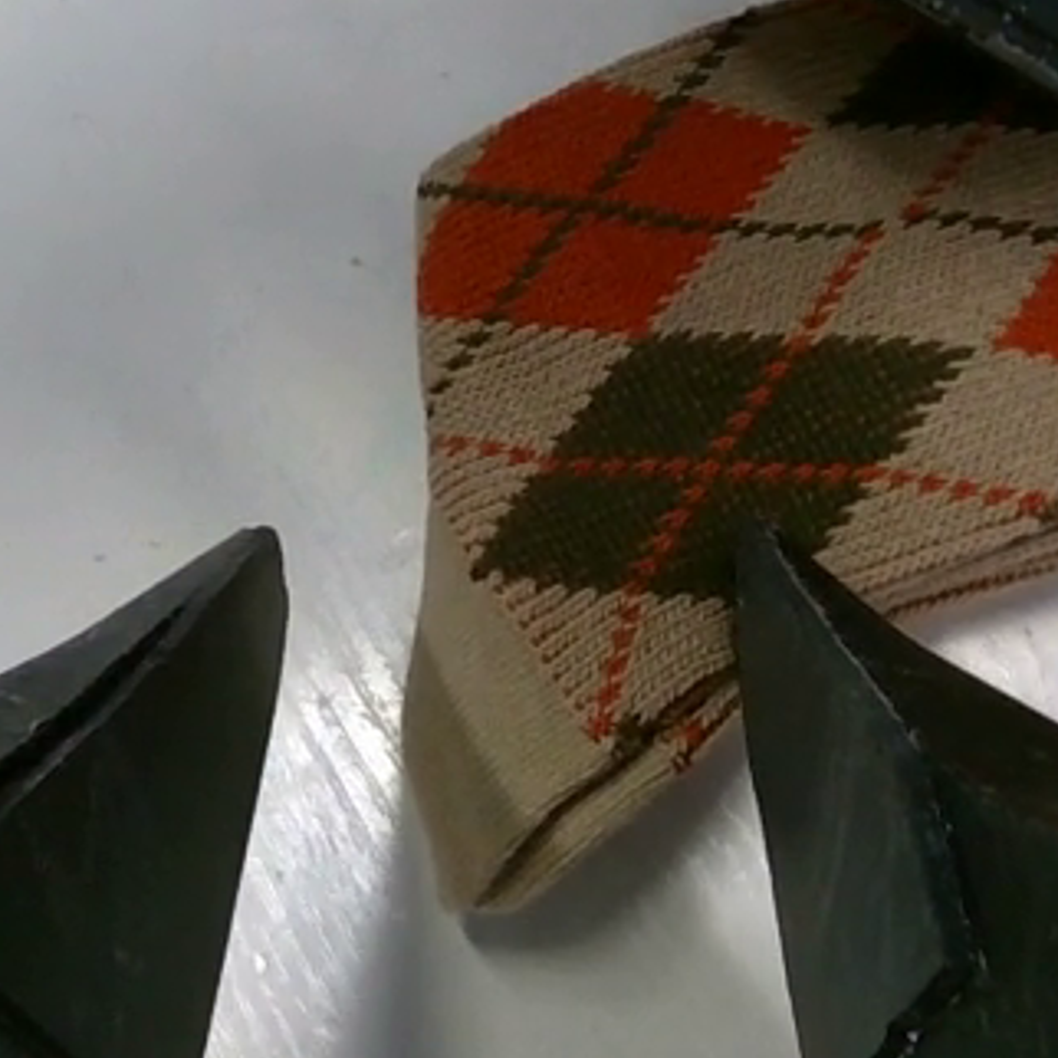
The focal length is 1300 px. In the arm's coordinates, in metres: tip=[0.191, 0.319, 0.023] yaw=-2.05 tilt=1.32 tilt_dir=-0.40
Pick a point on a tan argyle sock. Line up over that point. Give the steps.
Tan argyle sock: at (803, 277)
Going straight down, the gripper lands at: (507, 567)
Offset right in the image ≈ 0.036 m
Offset up in the image ≈ 0.032 m
Image right, in the arm's axes = (cos(yaw), sin(yaw)) = (cos(-2.05), sin(-2.05)) = (-0.461, -0.887)
Image up, in the arm's axes = (-sin(yaw), cos(yaw)) = (0.887, -0.461)
Move = offset right × image right + offset up × image up = 0.036 × (-0.461, -0.887) + 0.032 × (0.887, -0.461) = (0.012, -0.047) m
New position = tip + move = (0.191, 0.319) + (0.012, -0.047) = (0.203, 0.272) m
Length of the move = √(0.012² + (-0.047)²) = 0.049 m
Lined up before the move (within 0.02 m)? 0.049 ≥ 0.02, so no
